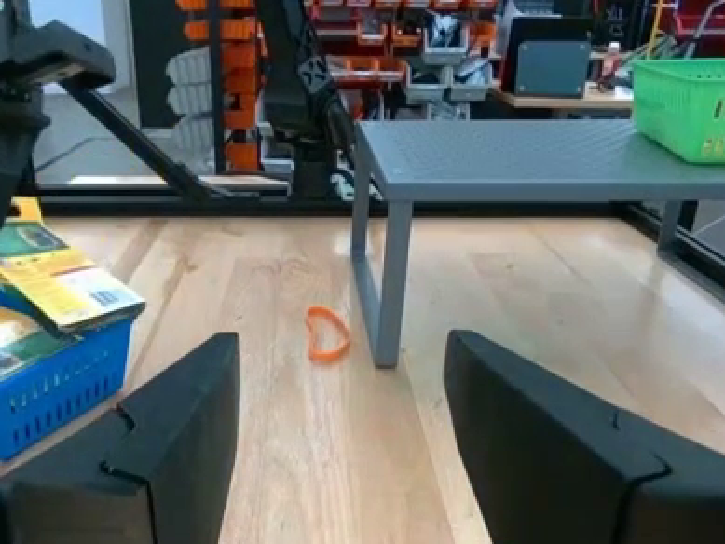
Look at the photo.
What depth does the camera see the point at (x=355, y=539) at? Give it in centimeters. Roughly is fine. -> 29 cm.
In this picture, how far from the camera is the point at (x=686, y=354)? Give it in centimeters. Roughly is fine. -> 47 cm.
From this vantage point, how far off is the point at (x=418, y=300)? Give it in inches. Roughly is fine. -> 21 in.
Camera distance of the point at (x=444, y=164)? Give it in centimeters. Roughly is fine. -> 41 cm.
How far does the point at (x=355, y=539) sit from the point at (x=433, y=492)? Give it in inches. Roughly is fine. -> 2 in.
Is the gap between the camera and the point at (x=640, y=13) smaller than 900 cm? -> Yes.
